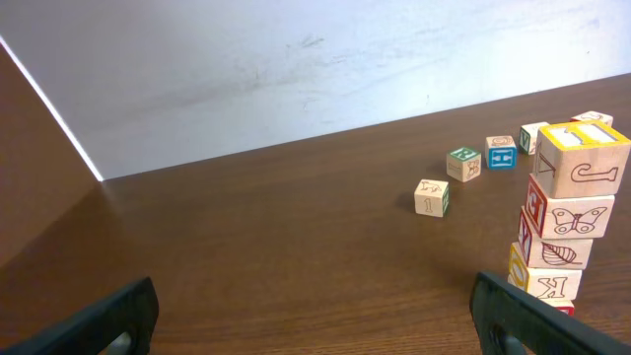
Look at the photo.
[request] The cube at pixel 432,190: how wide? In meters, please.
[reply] 0.035
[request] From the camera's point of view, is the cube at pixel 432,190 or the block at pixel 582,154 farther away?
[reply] cube
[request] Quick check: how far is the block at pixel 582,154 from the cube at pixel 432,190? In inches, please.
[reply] 7.8
